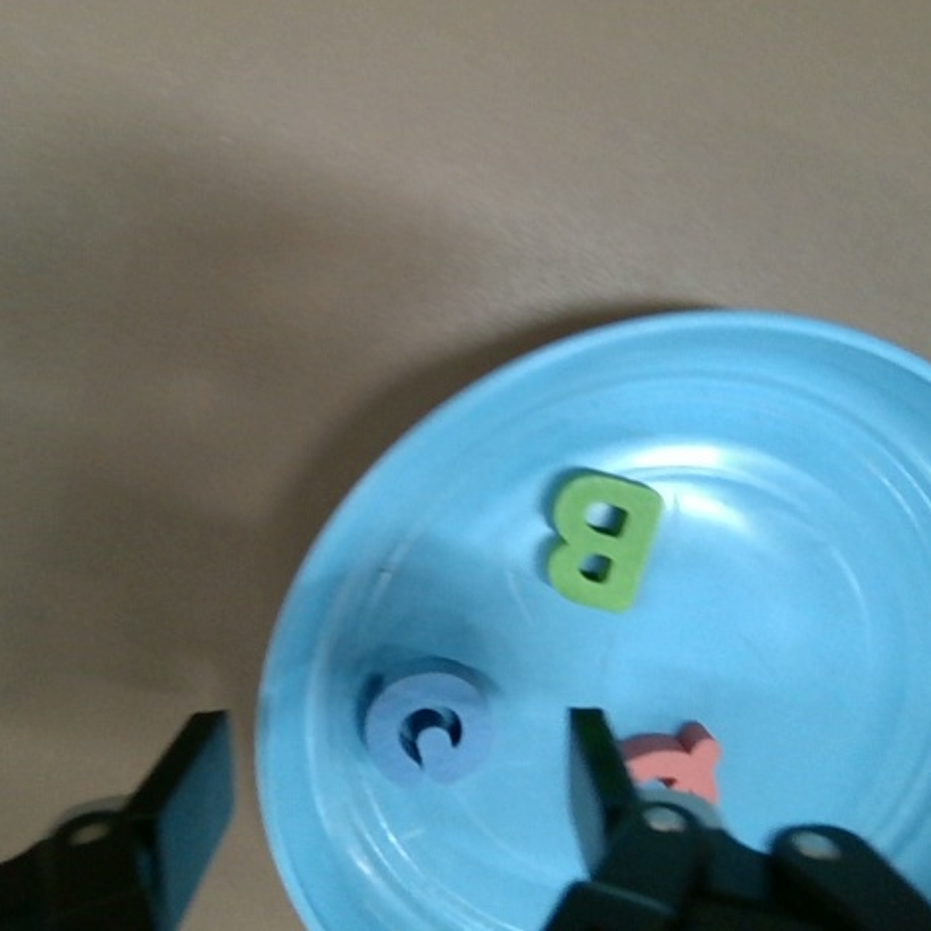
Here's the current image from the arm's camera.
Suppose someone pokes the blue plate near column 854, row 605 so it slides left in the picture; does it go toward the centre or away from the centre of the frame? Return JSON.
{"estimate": "toward the centre"}
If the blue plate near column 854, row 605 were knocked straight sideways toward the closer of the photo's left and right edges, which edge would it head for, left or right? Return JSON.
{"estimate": "right"}
